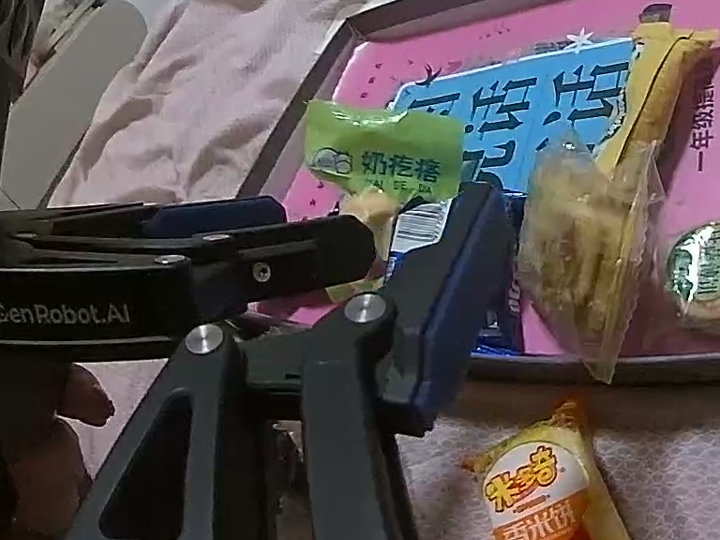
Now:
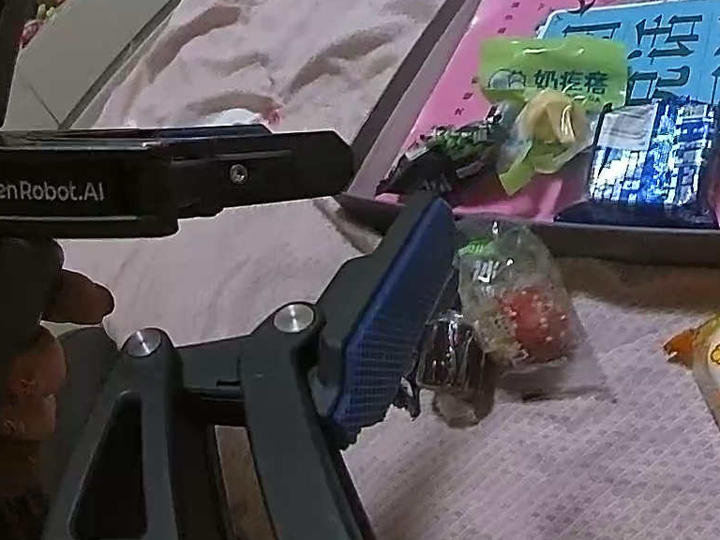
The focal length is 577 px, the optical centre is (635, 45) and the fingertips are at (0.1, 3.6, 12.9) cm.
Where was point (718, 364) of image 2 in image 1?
[490, 499]
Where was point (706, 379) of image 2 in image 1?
[486, 510]
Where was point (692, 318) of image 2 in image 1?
[495, 435]
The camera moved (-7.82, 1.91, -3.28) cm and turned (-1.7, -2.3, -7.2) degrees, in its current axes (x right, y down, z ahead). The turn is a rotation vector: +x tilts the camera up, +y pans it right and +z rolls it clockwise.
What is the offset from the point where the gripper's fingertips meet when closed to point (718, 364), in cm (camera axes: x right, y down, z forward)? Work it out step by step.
Match in image 1: (490, 499)
Lens distortion: too large to triangulate
Estimated depth ~ 16.1 cm
Right of the camera ~ 2.6 cm
Down from the camera ~ 10.1 cm
Offset = (right, down, depth) - fingertips = (2.6, 10.1, 16.1) - (0.1, 3.6, 12.9) = (2.5, 6.5, 3.2) cm
Between the fingers? no
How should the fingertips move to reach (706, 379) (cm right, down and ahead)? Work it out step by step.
Match in image 1: (486, 510)
Lens distortion: too large to triangulate
Estimated depth ~ 16.6 cm
Right of the camera ~ 2.3 cm
Down from the camera ~ 11.0 cm
Offset = (right, down, depth) - fingertips = (2.3, 11.0, 16.6) - (0.1, 3.6, 12.9) = (2.2, 7.4, 3.7) cm
Between the fingers? no
